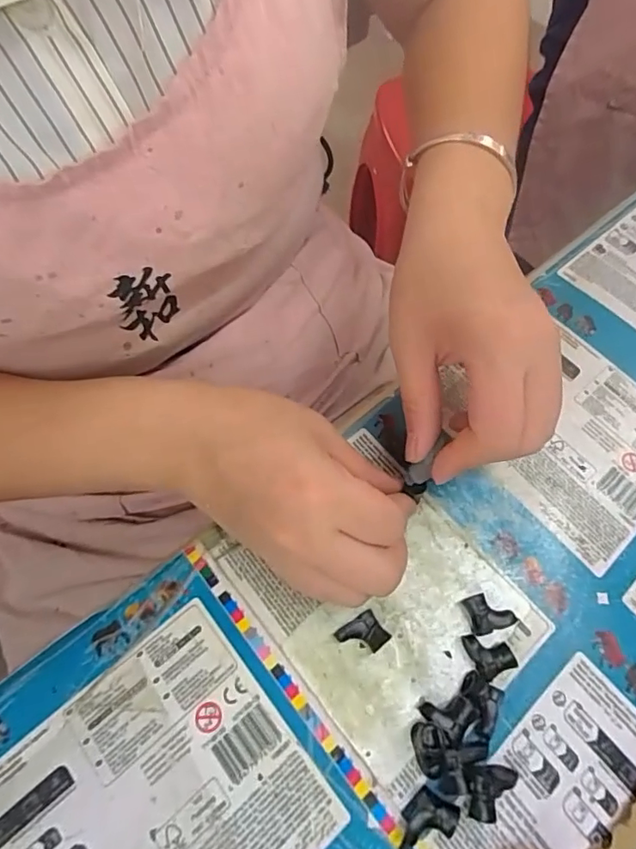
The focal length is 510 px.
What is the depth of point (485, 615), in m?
0.232
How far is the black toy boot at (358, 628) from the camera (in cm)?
23.2
